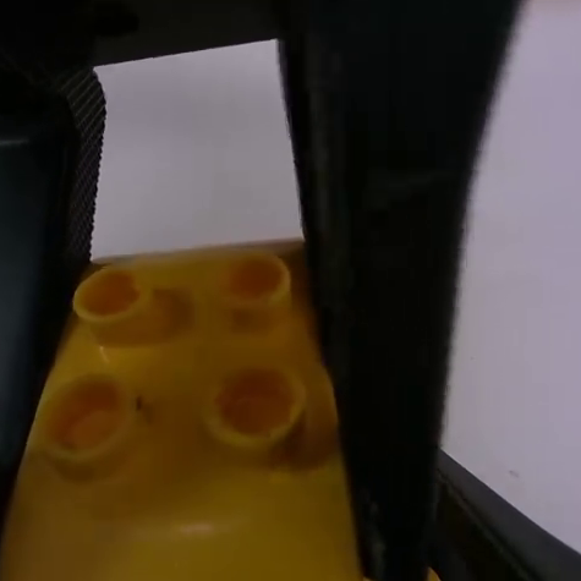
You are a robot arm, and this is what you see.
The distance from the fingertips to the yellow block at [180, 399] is 43 mm.
